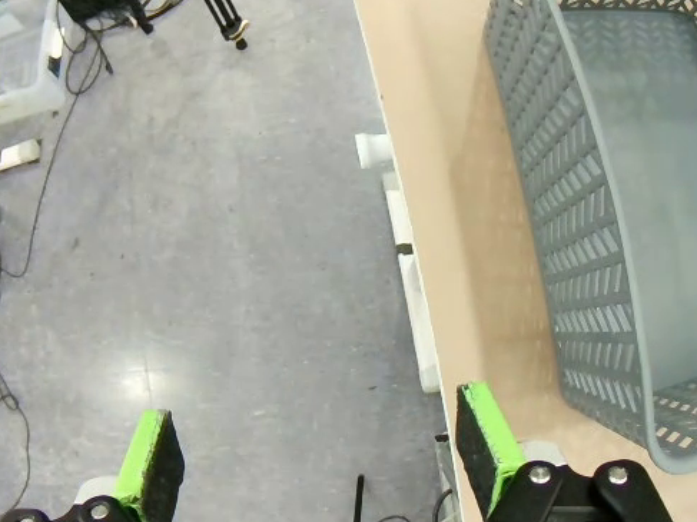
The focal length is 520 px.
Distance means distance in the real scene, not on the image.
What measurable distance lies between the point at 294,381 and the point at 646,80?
99.6 centimetres

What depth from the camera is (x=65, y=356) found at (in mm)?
1203

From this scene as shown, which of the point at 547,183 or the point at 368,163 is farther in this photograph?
the point at 368,163

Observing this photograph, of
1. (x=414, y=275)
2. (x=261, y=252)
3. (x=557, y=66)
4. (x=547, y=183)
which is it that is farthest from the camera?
(x=261, y=252)

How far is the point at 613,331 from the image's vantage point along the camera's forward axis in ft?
0.69

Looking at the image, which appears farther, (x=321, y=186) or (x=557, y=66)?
(x=321, y=186)

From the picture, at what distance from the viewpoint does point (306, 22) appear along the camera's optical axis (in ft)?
4.24

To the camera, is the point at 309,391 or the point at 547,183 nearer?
the point at 547,183

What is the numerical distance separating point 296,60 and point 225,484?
1.08 m

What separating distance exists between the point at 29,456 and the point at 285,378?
0.78 m

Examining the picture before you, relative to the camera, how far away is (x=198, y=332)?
119.4 cm

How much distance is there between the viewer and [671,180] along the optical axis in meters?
0.32

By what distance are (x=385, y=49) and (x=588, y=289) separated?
0.21m

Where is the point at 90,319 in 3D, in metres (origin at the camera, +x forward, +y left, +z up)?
(1.213, 0.660, -0.153)

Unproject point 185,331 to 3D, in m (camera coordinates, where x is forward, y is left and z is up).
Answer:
(1.195, 0.391, -0.170)

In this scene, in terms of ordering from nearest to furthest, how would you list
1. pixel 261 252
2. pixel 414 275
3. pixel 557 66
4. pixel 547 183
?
pixel 557 66
pixel 547 183
pixel 414 275
pixel 261 252

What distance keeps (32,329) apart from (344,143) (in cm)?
97.3

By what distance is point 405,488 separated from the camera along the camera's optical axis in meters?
1.12

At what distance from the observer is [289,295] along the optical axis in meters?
1.19

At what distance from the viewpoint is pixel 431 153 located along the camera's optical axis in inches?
12.97

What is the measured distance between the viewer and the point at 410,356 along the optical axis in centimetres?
116.2

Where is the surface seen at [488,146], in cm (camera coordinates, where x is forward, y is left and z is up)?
(32.9, -9.3, 7.5)

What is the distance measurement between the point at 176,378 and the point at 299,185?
0.56m
